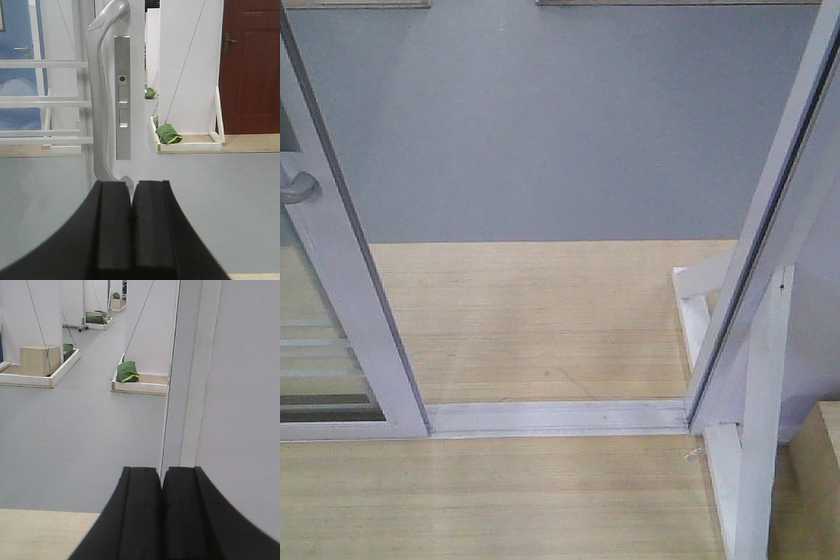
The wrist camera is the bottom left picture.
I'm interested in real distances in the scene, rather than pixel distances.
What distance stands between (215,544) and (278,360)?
1.585 ft

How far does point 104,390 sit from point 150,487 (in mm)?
2750

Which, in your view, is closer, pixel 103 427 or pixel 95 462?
pixel 95 462

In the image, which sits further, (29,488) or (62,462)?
(62,462)

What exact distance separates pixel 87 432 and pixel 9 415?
23.70 inches

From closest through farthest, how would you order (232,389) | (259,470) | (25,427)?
(232,389)
(259,470)
(25,427)

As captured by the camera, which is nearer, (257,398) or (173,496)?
(173,496)

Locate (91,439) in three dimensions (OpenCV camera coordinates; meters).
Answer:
(-0.304, 0.124, 1.983)

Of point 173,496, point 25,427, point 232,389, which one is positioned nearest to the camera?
point 173,496

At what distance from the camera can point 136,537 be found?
0.253 ft

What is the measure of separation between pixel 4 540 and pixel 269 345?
1181 millimetres

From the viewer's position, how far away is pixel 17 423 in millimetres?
2144

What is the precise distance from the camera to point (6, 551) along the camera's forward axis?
1.183 m

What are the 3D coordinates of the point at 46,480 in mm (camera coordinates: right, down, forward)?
(-459, 298, 1587)

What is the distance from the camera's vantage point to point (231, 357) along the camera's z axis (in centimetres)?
49.0

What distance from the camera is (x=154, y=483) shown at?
0.101m

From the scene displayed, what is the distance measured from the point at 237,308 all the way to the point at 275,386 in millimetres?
148

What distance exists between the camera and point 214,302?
0.453 meters

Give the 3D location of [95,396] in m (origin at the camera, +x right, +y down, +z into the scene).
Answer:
(-0.374, -0.199, 2.661)

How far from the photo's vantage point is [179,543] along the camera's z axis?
76mm

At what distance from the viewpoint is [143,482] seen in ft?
0.332

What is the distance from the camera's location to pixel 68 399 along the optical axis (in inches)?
100.56

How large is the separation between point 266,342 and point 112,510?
0.466 m
